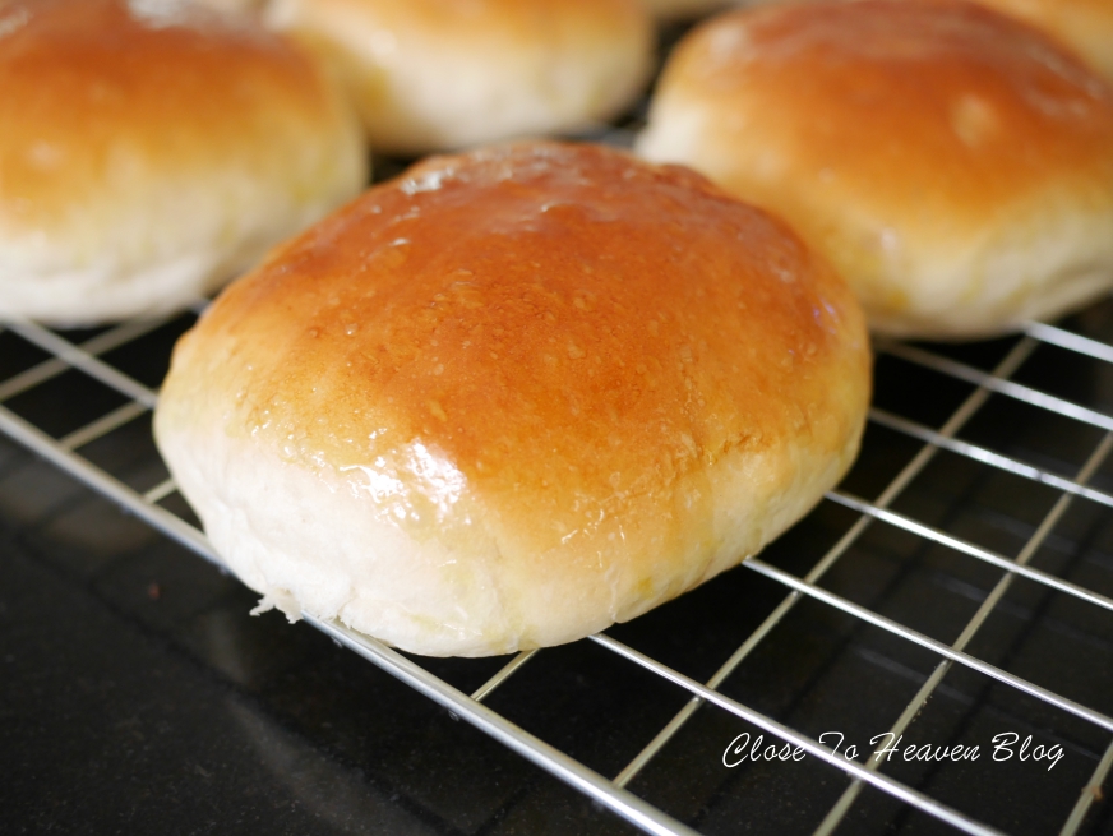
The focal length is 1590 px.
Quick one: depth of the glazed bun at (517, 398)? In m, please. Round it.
0.21 m.
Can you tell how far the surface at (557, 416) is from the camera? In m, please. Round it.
0.21 m.
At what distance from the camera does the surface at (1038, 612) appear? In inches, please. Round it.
9 in.
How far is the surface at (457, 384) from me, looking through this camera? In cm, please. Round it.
21 cm.
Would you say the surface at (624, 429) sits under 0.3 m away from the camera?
Yep.
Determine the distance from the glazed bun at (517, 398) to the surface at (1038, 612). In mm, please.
84 mm.
